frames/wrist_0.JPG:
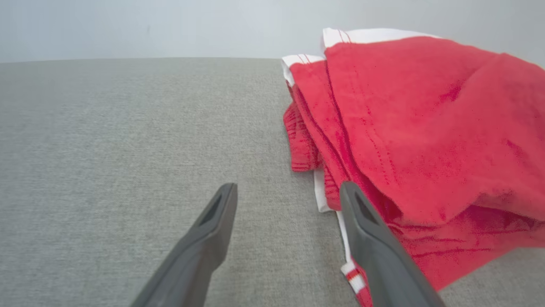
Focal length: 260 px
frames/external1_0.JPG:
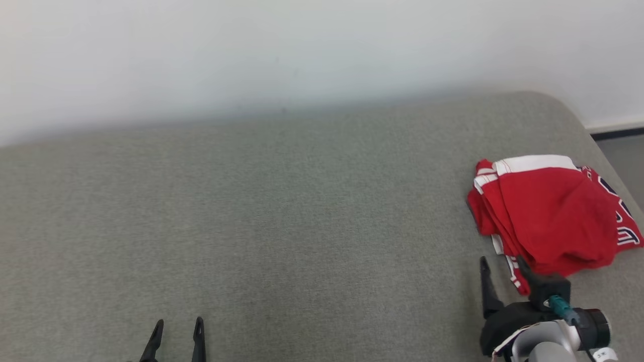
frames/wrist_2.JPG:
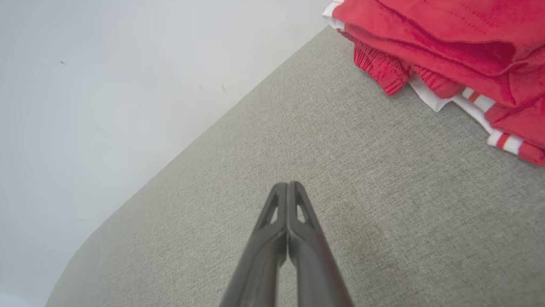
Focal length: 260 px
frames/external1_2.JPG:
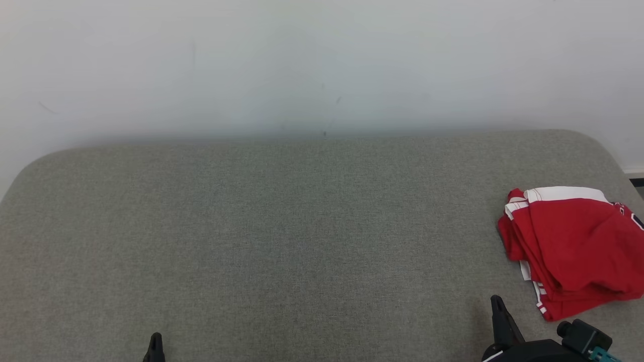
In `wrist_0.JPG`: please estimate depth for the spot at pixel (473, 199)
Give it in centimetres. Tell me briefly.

Roughly 11.2 cm.

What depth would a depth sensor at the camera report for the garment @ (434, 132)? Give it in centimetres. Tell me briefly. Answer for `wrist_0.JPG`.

13.4 cm, roughly.

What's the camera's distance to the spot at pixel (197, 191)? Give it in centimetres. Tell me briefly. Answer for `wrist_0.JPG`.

About 17.5 cm from the camera.

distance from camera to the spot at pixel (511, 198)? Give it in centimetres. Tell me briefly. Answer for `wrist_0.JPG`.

Estimated at 11.0 cm.

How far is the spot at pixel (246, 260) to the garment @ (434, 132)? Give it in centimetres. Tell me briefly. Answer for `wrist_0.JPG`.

Around 12.5 cm.

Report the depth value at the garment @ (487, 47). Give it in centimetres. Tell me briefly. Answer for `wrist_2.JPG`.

Approximately 11.6 cm.

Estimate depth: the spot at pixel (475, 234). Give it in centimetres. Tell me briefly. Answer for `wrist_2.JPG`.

10.6 cm, roughly.

